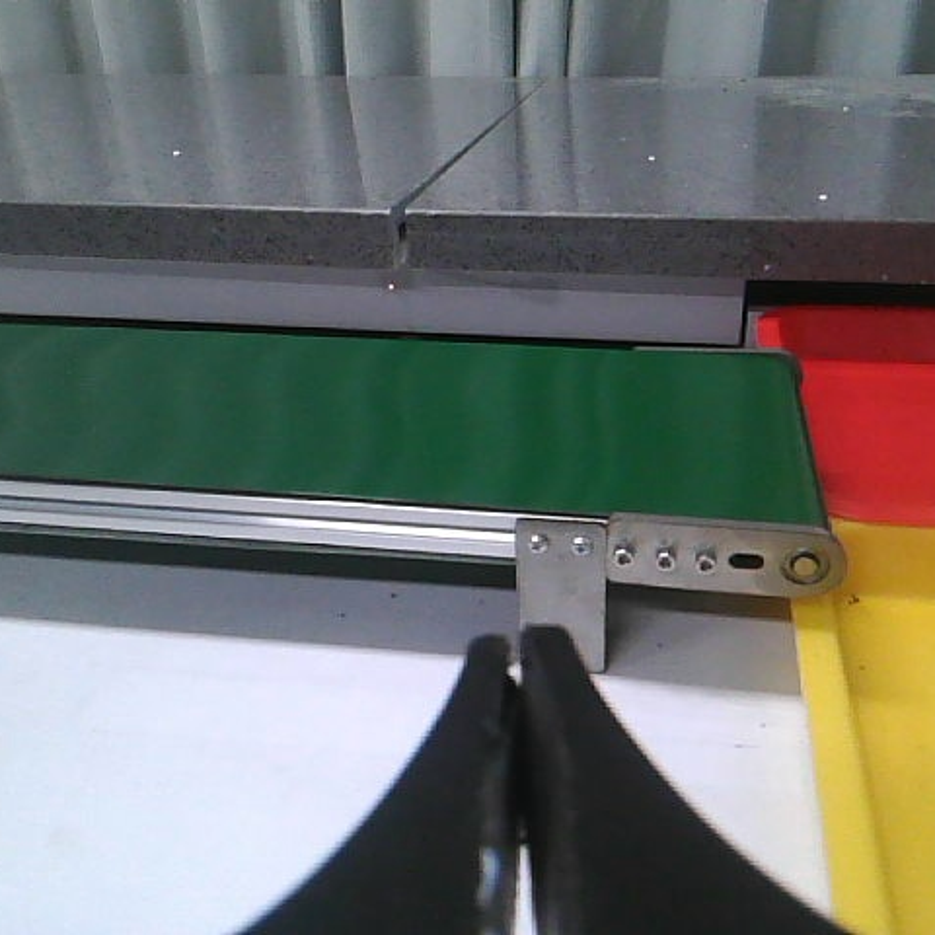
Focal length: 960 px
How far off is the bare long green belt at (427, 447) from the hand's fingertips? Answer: The bare long green belt at (427, 447) is 27.6 centimetres away.
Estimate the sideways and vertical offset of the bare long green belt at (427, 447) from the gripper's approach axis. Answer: To center the bare long green belt at (427, 447) on the tool axis, the gripper moves 3.8 centimetres left and 6.6 centimetres down.
